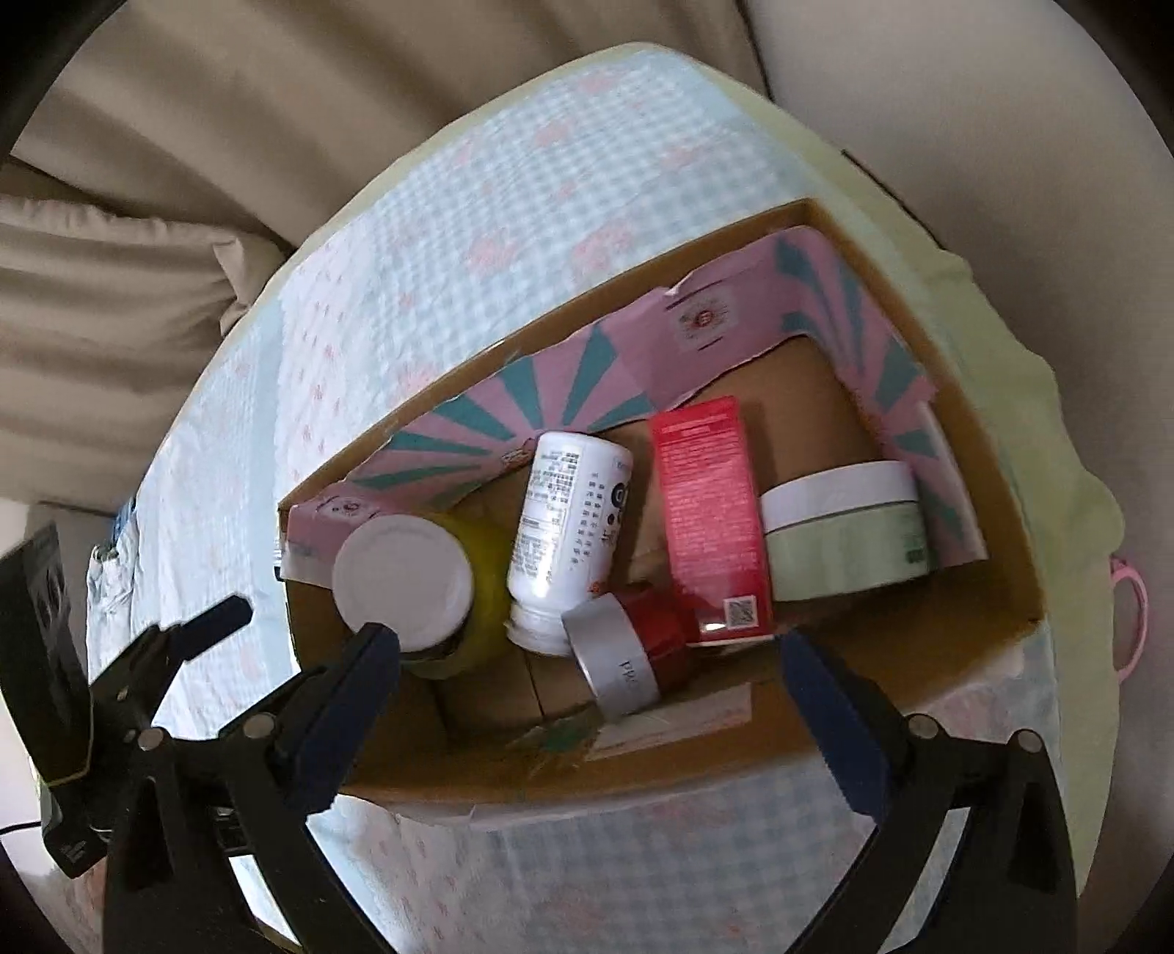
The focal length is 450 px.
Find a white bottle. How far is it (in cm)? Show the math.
Position in the image: (569, 528)
Opposite edges: (540, 654), (589, 435)
Size in pixels = sqrt((589 - 540)^2 + (654 - 435)^2) = 224 px
True size: about 10.6 cm
Distance = focal length * true size / size in pixels = 450 * 10.6 / 224 = 21.3 cm
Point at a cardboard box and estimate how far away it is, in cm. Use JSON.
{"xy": [450, 740], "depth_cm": 25.0}
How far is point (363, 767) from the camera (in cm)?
19.4
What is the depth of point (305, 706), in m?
0.067
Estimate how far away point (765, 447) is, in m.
0.209
